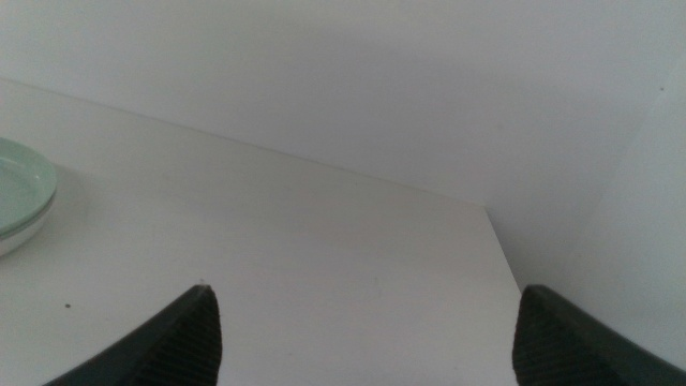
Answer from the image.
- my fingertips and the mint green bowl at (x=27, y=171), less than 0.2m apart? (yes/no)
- No
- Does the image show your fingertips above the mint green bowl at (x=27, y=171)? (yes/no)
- No
